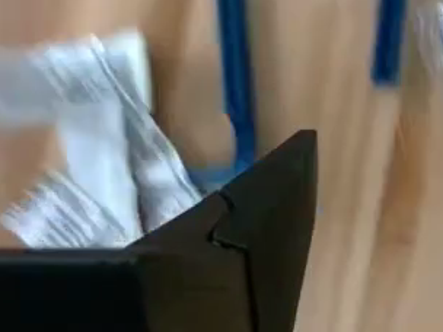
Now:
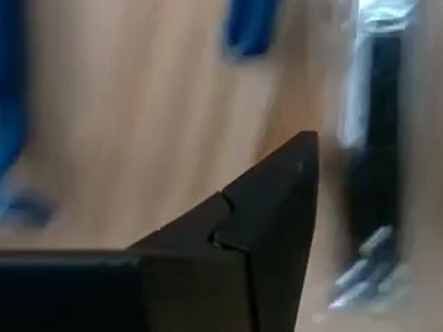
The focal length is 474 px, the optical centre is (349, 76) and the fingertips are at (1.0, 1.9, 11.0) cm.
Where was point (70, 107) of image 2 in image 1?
[277, 128]
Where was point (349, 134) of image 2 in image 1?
out of view
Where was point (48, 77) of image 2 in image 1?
[263, 111]
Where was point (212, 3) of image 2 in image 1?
[358, 56]
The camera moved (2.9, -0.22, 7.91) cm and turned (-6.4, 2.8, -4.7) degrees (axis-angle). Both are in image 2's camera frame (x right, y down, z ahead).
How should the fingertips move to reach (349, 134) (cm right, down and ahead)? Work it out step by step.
Match in image 1: out of view, so can't triangulate
Depth ≈ 10.9 cm
Right of the camera = (x − centre x) × depth ÷ focal length = (349 − 349) × 10.9 ÷ 474 = 0.0 cm
Down from the camera = (y − centre y) × depth ÷ focal length = (134 − 76) × 10.9 ÷ 474 = 1.3 cm
From the fingertips = (right, down, depth) − fingertips = (0.0, 1.3, 10.9) − (1.0, 1.9, 11.0) = (-1.0, -0.6, -0.1) cm
Between the fingers? yes
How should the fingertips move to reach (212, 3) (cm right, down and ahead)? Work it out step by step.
Match in image 1: (358, 56)
Lens distortion: small
Corrected for the turn = (358, 56) rotated by (6.4, -2.8, 4.7) degrees = (339, 2)
Disparity in x = 339 − 212 = 127 px
Pixels from centre = 339 − 349 = -10 px
Depth = (focal length × move right − pixels from centre × move ahead) ÷ disparity = (474 × 2.9 − (-10) × 7.91) ÷ 127 = (1374.6 − (-79.1)) ÷ 127 = 1453.7 ÷ 127 = 11.4 cm
Right of the camera = (x − centre x) × depth ÷ focal length = (212 − 349) × 11.4 ÷ 474 = -3.3 cm
Down from the camera = (y − centre y) × depth ÷ focal length = (3 − 76) × 11.4 ÷ 474 = -1.8 cm
From the fingertips = (right, down, depth) − fingertips = (-3.3, -1.8, 11.4) − (1.0, 1.9, 11.0) = (-4.3, -3.7, 0.4) cm
Between the fingers? no
